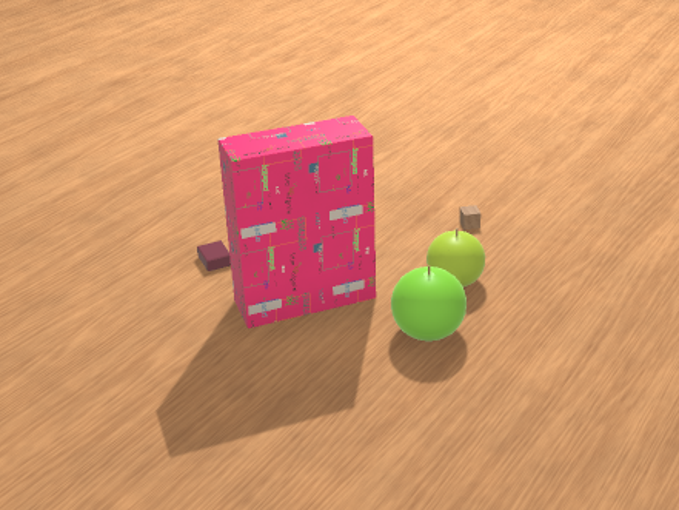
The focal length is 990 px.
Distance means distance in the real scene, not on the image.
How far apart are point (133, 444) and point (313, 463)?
0.174 metres

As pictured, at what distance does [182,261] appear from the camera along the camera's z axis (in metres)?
1.231

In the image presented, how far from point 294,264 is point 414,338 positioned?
0.153 m

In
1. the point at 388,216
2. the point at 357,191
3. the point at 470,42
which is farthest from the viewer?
the point at 470,42

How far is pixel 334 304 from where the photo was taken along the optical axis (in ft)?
3.710

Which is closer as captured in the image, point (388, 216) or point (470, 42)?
point (388, 216)

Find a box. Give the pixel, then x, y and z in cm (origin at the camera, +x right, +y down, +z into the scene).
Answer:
(299,218), at (-4.2, -3.9, 105.7)

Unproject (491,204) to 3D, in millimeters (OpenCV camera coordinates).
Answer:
(205, -68, 1326)

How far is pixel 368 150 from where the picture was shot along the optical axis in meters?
1.045

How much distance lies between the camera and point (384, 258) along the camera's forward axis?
1.221m

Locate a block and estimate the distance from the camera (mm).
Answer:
(214,256), 1206 mm

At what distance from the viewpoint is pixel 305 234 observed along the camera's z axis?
1071 mm

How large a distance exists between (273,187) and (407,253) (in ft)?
0.853

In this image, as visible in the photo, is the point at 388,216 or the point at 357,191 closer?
the point at 357,191

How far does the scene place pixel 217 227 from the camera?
1.298 m

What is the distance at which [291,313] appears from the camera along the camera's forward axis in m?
1.117

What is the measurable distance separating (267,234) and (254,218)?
0.085ft

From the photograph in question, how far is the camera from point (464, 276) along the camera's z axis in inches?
44.35

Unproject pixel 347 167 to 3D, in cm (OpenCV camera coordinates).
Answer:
(0.8, -9.2, 104.6)
